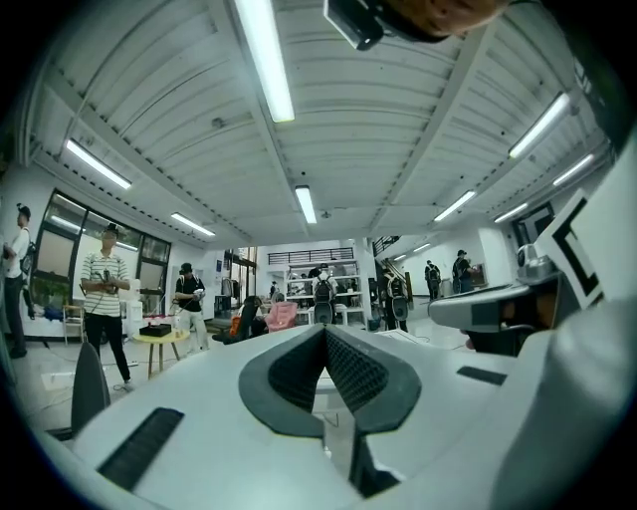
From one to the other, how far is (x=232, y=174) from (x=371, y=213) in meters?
3.03

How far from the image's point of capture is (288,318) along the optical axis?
3118mm

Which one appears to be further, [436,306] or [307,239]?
[307,239]

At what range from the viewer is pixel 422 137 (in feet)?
4.61

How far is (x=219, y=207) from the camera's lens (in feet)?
8.76

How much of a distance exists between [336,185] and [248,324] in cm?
269.0

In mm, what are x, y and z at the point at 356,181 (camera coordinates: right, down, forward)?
(584, -1196, 2350)

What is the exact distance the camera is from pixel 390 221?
13.104 feet

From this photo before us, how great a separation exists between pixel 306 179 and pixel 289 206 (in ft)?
2.79

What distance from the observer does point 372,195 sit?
2.75 metres

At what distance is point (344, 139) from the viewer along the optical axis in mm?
1565

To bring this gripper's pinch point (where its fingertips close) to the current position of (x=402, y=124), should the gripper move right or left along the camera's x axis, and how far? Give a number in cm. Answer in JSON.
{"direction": "right", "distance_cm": 92.2}

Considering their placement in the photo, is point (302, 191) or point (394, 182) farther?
point (394, 182)

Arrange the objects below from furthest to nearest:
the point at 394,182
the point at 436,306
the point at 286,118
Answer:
the point at 394,182, the point at 286,118, the point at 436,306

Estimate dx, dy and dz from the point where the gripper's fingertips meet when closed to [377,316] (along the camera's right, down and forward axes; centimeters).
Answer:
(144.2, 160.9, 349.1)

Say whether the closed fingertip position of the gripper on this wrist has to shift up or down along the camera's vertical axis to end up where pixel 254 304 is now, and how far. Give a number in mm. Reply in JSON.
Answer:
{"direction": "down", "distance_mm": 760}

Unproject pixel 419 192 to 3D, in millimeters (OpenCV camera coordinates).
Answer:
(1982, -1222, 2617)

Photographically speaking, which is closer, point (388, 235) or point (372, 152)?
point (372, 152)

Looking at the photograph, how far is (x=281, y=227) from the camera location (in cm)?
396.3

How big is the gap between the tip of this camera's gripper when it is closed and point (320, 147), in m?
2.09

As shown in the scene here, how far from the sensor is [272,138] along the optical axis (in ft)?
4.11

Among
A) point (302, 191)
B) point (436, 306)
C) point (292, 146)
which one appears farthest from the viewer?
point (302, 191)

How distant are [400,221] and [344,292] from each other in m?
2.57

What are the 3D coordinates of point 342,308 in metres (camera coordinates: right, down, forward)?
(0.429, 1.152, 2.968)

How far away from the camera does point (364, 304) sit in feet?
12.01

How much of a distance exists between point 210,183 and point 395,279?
370.8 cm

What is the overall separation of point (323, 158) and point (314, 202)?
3.587ft
